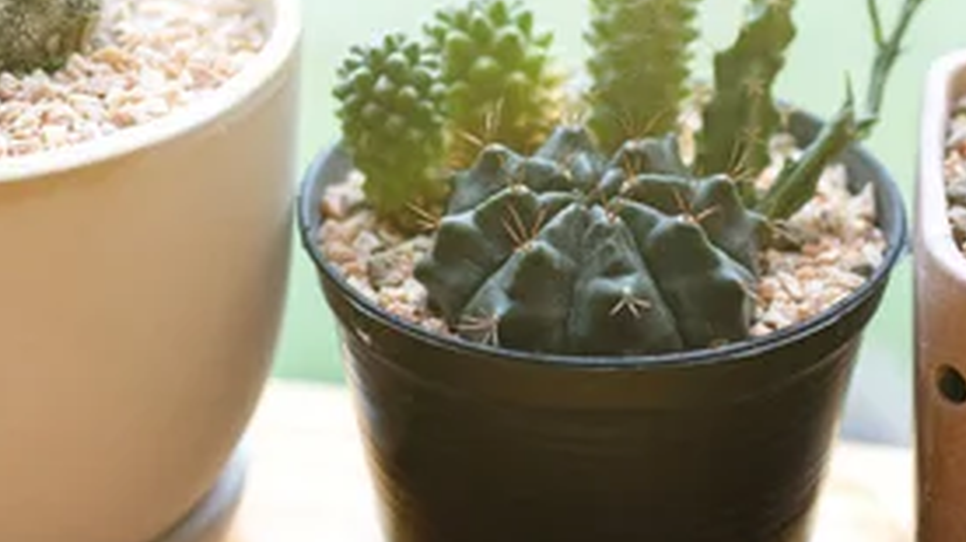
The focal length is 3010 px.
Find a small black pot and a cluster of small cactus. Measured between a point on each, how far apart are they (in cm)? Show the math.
Small black pot: pixel (596, 487), depth ≈ 43.0 cm
Cluster of small cactus: pixel (617, 148), depth ≈ 47.0 cm
Gap in the image plane ≈ 4.8 cm
Depth gap = 47.0 - 43.0 = 4.0 cm
Straight-line distance = √(gap in the image plane² + depth gap²) = √(4.8² + 4.0²) = 6.2 cm
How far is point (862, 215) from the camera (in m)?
0.470
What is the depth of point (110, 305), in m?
0.430
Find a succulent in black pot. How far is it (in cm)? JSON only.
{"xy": [610, 312], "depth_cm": 41.9}
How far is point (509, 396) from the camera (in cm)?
42.3
